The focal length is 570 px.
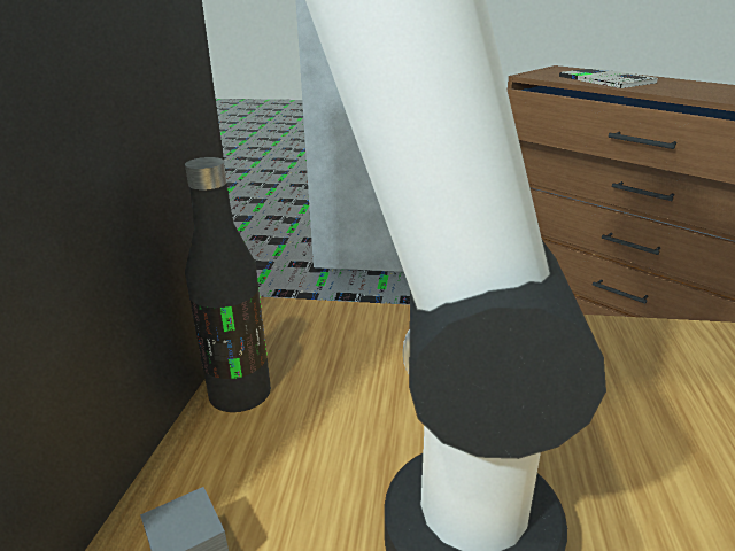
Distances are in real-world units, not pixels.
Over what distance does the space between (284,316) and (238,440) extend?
20.3 cm

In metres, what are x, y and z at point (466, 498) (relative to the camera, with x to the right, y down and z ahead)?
(0.060, 0.135, 0.342)

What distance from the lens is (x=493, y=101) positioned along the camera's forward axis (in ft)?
0.79

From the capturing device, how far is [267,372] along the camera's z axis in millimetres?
544

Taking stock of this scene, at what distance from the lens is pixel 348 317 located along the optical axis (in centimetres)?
67.6

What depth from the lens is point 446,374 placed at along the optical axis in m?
0.28

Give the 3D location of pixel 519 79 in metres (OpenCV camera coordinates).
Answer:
(0.408, -0.524, 1.515)

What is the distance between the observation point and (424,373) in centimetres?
27.8

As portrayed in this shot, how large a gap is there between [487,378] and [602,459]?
264 mm

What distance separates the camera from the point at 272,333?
64.8cm

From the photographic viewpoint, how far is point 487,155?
0.806 ft

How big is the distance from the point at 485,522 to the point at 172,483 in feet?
0.84

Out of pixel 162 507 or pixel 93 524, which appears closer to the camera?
pixel 162 507

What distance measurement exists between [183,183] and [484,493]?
356mm

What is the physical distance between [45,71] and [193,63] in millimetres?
186

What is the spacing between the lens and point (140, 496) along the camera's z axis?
1.477 ft

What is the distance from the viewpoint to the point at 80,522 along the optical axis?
0.40 metres

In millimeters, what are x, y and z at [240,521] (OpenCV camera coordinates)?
(-95, 185, 428)

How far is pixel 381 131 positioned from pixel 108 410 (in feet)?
1.02
